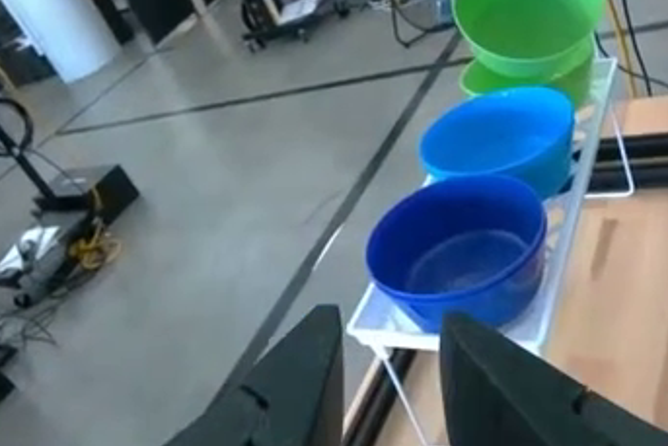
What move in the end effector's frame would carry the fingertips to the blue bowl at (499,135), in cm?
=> 12.3 right; 5.4 down; 42.7 forward
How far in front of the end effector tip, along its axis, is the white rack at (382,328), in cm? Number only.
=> 27.8
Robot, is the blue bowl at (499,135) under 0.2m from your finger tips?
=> no
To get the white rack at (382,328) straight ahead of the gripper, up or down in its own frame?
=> down
